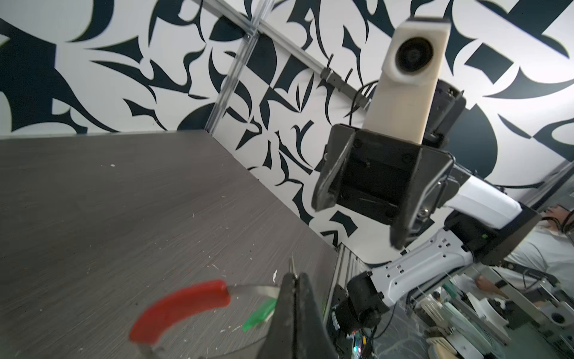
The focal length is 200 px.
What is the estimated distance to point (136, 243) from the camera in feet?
1.238

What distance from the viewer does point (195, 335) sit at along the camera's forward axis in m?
0.328

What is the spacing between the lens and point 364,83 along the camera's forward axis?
2.196 ft

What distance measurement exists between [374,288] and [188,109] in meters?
0.797

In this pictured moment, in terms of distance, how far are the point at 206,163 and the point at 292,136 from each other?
0.328m

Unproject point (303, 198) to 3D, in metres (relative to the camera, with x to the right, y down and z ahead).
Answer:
(0.040, 0.102, 0.825)

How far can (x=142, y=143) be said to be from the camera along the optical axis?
0.582 metres

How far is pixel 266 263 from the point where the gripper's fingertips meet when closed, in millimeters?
465

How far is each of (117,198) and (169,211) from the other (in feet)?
0.325

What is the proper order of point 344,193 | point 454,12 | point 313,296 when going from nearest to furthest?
point 313,296, point 344,193, point 454,12

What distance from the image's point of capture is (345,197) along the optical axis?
0.604 ft

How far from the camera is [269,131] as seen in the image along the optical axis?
2.698 feet

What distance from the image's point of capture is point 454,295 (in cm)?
90.8

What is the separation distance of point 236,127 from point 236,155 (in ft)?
0.378

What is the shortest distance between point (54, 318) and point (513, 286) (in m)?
1.048

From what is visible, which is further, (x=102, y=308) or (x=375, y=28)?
(x=375, y=28)

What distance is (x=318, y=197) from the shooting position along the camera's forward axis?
0.391 feet

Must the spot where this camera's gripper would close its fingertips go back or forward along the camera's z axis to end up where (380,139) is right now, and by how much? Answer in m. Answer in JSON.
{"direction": "forward", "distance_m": 0.069}

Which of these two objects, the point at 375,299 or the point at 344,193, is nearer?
the point at 344,193

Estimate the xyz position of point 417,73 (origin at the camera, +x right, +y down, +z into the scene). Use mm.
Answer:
(82, -61, 134)

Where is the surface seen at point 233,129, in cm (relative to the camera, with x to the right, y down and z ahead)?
(-26.8, -17.2, 87.8)

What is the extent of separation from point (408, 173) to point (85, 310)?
0.440 meters

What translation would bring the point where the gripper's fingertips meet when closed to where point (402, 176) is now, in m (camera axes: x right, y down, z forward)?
(0.090, -0.047, 0.072)

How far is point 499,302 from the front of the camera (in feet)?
3.281

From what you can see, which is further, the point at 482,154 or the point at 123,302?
the point at 482,154

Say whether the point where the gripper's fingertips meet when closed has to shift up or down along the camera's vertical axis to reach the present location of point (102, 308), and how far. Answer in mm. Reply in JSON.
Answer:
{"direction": "down", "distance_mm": 135}

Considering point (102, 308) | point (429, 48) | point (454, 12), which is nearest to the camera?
point (429, 48)
